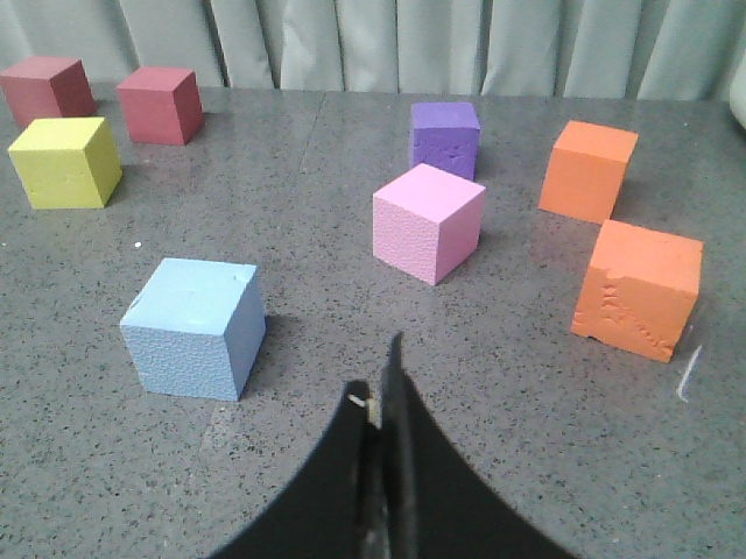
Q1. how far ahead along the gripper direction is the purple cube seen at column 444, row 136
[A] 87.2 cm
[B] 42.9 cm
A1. [B]

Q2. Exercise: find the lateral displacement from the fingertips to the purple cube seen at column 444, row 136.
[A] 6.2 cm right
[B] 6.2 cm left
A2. [A]

